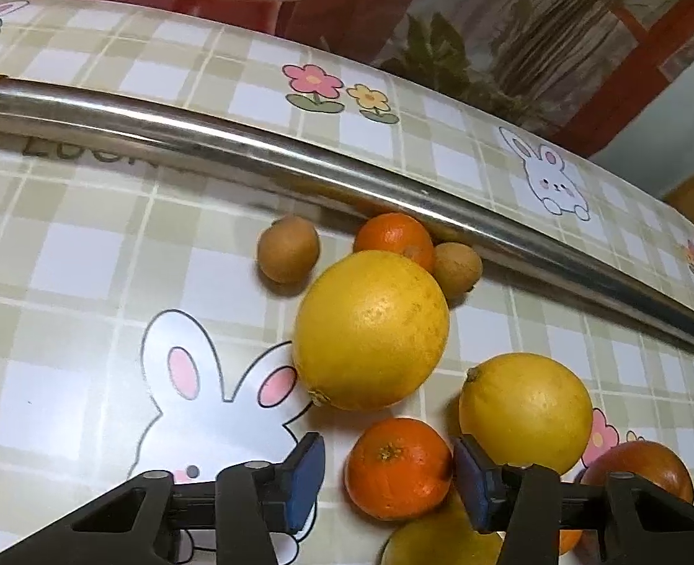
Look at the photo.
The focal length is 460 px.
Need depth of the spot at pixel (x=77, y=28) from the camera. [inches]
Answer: 9.1 inches
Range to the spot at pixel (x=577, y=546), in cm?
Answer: 18.6 centimetres
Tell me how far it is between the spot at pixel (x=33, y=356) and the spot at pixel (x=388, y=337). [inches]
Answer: 5.2 inches
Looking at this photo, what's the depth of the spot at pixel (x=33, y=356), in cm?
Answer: 14.2 centimetres
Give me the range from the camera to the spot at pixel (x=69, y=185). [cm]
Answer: 18.0 centimetres
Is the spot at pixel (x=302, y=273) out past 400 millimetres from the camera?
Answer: no
